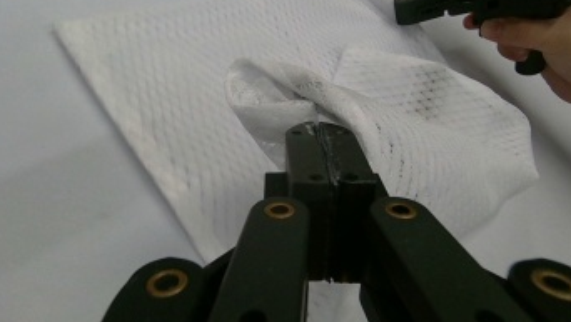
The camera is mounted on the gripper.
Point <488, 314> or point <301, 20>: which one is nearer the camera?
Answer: point <488, 314>
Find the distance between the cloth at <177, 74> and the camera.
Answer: 7.6 in
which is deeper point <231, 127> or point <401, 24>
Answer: point <401, 24>
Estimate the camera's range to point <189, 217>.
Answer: 6.4 in
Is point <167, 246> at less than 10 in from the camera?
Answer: yep
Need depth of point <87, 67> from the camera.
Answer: 6.8 in
